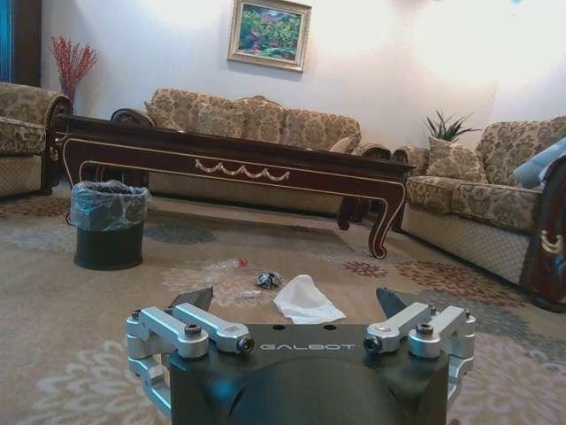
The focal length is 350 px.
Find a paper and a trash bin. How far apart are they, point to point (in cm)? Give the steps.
Paper: at (302, 303), depth: about 107.4 cm
Trash bin: at (109, 210), depth: about 112.3 cm
Gap in the image plane: about 68.7 cm
Depth gap = 112.3 - 107.4 = 4.9 cm
Straight-line distance = sqrt(gap in the image plane^2 + depth gap^2) = sqrt(68.7^2 + 4.9^2) = 68.9 cm
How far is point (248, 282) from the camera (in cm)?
124.1
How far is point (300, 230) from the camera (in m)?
2.256
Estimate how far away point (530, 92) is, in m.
3.390
